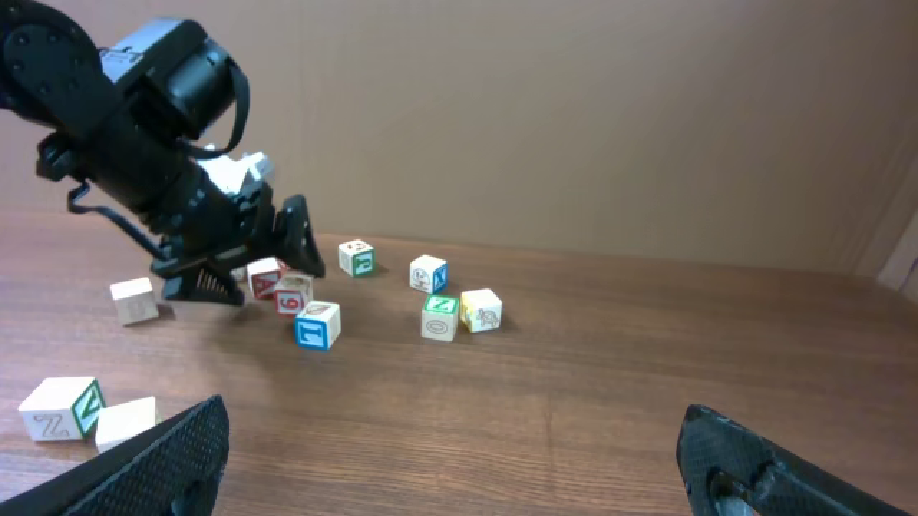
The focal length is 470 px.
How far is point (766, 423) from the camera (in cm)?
36.4
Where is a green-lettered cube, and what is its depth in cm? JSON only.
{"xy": [441, 307], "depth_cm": 43.2}
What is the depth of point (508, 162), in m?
0.594
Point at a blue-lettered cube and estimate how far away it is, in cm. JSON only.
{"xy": [355, 251], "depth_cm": 53.7}
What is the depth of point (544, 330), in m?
0.462
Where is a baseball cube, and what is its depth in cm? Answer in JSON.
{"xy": [317, 324], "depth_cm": 40.4}
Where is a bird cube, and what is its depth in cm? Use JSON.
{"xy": [62, 407], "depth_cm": 29.4}
